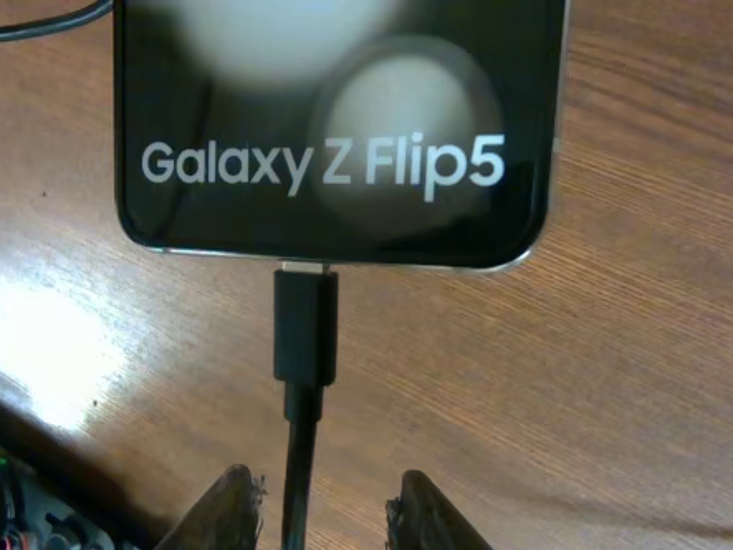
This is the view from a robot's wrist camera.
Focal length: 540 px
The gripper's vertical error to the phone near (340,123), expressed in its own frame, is 6.1 cm up.
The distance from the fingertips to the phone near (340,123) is 6.2 cm.
